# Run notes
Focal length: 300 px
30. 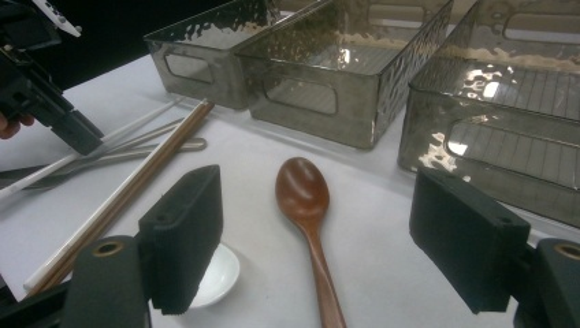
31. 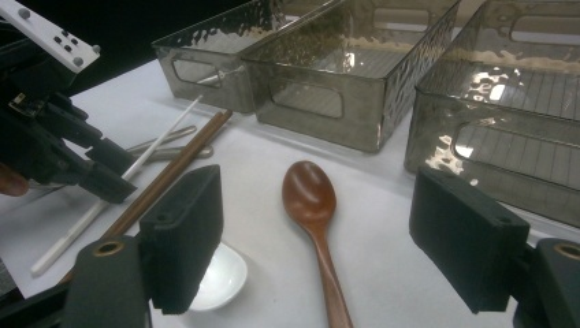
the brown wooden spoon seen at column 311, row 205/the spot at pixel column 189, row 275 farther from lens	The brown wooden spoon seen at column 311, row 205
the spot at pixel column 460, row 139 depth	28 cm
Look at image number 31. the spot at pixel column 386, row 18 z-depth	44 cm
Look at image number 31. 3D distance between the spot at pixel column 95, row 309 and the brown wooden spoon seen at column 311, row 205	18 cm
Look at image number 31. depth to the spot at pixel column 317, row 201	22 cm
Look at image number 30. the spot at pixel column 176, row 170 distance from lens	29 cm
